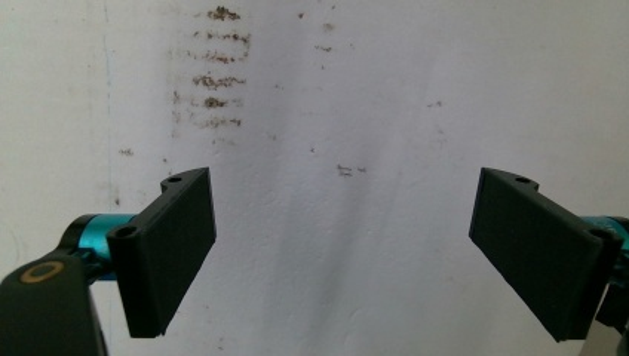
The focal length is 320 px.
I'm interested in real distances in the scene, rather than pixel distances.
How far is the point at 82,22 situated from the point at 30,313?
0.175 metres

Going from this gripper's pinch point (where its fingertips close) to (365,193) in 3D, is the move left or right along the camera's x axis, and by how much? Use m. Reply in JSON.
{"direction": "right", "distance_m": 0.019}

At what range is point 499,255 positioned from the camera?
92 mm

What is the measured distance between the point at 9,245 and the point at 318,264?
19.9 centimetres

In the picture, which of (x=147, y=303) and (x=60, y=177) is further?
(x=60, y=177)

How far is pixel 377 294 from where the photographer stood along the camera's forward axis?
0.646ft

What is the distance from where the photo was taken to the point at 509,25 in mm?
158

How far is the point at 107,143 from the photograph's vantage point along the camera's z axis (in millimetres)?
185

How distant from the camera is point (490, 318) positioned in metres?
0.196

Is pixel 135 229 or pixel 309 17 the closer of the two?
pixel 135 229

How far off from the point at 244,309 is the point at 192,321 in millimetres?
37

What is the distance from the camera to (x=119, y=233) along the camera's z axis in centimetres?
6.9

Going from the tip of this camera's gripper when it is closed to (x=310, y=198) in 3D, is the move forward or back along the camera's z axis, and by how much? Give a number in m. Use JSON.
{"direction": "forward", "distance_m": 0.072}

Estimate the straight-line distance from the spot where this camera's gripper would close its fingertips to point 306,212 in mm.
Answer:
76

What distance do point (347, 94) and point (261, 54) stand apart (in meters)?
0.050

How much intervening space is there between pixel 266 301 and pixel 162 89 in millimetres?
140

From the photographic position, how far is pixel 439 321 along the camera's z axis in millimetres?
198

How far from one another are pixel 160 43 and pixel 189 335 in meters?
0.182

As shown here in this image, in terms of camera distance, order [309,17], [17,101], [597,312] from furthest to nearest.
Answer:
1. [17,101]
2. [309,17]
3. [597,312]

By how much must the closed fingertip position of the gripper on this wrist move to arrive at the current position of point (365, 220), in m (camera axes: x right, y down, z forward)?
(0.020, 0.017, 0.073)

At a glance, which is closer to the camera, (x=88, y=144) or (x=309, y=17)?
(x=309, y=17)

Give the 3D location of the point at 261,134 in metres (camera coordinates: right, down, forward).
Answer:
(-0.029, -0.024, 0.178)

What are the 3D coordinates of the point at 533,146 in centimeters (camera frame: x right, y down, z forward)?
(11.7, -1.7, 17.1)

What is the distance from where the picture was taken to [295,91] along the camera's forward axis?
0.563 ft

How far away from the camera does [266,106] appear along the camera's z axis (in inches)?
6.87

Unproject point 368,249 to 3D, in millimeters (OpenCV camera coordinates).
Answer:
(32, 42, 190)

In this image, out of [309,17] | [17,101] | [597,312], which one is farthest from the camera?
[17,101]
